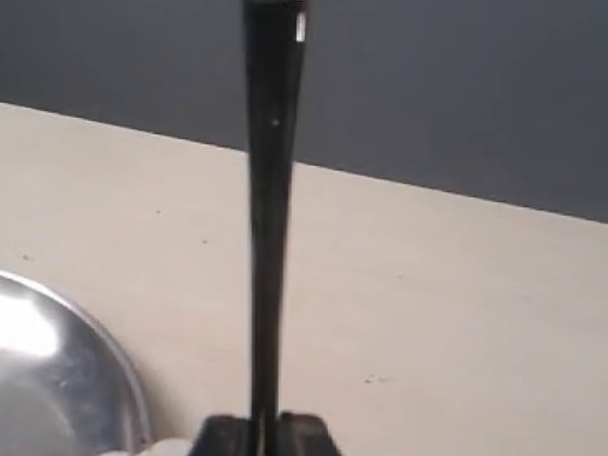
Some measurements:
Input: Please report the distance between the lens and the surface at x=32, y=231. Answer in centimetres. No need to be exact. Use a full sentence.
Output: Measured from the camera, the surface at x=32, y=231 is 40 cm away.
Input: Please report the distance between the lens and the surface at x=14, y=425. Answer in centimetres. No need to be exact. Use a full sentence.
Output: Measured from the camera, the surface at x=14, y=425 is 29 cm away.
Input: Please report the distance between the lens and the surface at x=113, y=345. Answer in centimetres. No need to be exact. Use a full sentence.
Output: Measured from the camera, the surface at x=113, y=345 is 31 cm away.
Input: Please report the distance between the lens and the surface at x=86, y=291. Answer in centimetres. No need to be exact. Use a full sentence.
Output: Measured from the camera, the surface at x=86, y=291 is 36 cm away.
Input: Please report the distance between the lens and the surface at x=318, y=352. Answer in centimetres. No need to be exact. Use a full sentence.
Output: Measured from the camera, the surface at x=318, y=352 is 34 cm away.
Input: Please report the distance between the lens and the surface at x=227, y=174. Answer in centimetres. No need to be exact. Use a full sentence.
Output: Measured from the camera, the surface at x=227, y=174 is 46 cm away.
Input: What distance separates the surface at x=24, y=436 from the surface at x=227, y=174? Answer in centimetres. No need to be exact. Use a full sentence.
Output: The vector from the surface at x=24, y=436 to the surface at x=227, y=174 has a length of 21 cm.
Input: depth from camera for the surface at x=24, y=436
Answer in centimetres. No need to be exact. Use a full sentence.
Output: Measured from the camera, the surface at x=24, y=436 is 28 cm away.
